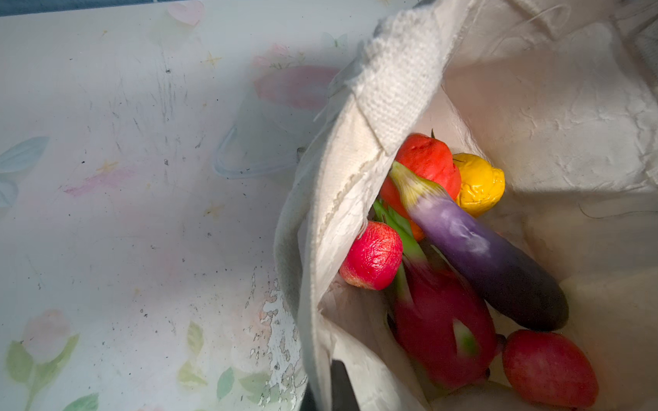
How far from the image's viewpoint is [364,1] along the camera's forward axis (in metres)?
0.497

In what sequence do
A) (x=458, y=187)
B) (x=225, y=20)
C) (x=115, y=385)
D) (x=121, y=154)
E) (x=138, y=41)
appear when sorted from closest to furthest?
(x=458, y=187), (x=115, y=385), (x=121, y=154), (x=138, y=41), (x=225, y=20)

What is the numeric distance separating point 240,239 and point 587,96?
33.6 centimetres

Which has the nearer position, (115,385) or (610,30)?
(610,30)

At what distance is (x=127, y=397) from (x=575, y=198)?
1.464 ft

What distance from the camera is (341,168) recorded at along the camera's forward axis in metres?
0.093

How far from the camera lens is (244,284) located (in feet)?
0.962

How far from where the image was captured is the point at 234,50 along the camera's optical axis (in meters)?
0.411

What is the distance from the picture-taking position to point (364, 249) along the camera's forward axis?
0.595 feet

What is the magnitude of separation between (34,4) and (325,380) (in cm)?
63.2

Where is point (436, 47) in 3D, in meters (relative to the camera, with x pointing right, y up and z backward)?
(0.039, 0.053, -0.098)

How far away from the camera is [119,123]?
0.343 meters

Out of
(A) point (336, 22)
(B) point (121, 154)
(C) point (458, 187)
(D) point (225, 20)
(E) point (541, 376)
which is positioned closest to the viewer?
(E) point (541, 376)

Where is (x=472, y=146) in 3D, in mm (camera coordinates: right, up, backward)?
(149, 56, -276)

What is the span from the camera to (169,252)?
29.4cm

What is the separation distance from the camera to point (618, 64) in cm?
17.4

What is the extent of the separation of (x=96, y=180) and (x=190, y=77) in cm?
17.7

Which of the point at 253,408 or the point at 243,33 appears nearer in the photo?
the point at 253,408

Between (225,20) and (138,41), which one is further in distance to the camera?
(225,20)

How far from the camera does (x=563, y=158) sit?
0.736 feet

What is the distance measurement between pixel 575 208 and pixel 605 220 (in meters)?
0.023

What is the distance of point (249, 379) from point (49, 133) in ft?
1.220

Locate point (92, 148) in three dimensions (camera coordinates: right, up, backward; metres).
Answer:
(-0.294, 0.065, -0.325)
